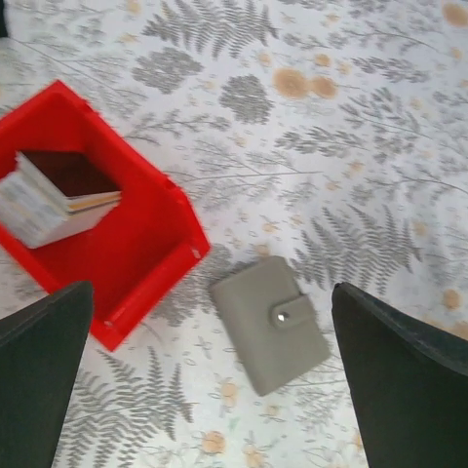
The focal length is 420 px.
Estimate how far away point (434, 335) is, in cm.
9.5
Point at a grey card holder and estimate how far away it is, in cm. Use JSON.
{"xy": [264, 309], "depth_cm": 37.0}
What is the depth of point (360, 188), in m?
0.452
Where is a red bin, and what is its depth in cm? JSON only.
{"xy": [136, 253], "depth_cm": 37.6}
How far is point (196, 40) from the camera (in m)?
0.461
